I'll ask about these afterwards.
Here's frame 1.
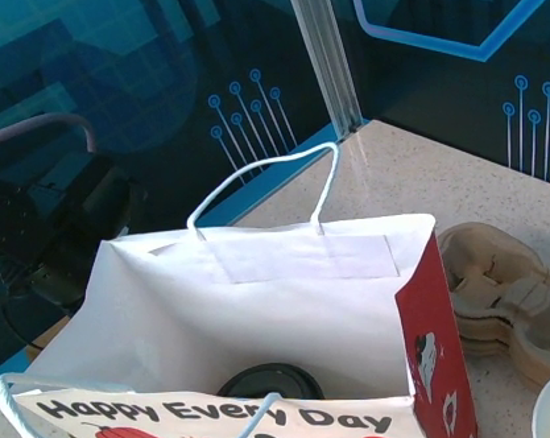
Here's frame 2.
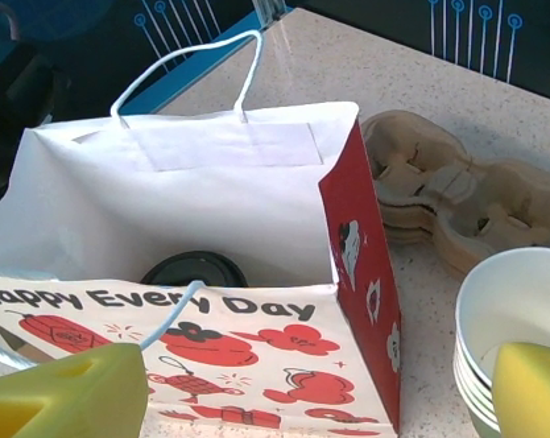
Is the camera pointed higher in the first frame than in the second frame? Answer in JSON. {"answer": "yes"}
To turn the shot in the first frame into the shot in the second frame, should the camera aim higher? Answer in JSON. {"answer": "no"}
